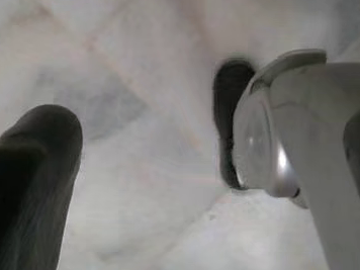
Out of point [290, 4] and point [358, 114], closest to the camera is point [358, 114].
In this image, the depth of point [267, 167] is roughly 26.8 centimeters.
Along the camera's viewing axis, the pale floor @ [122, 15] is 58.1 centimeters out.
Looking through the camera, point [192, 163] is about 62.2 centimeters away.
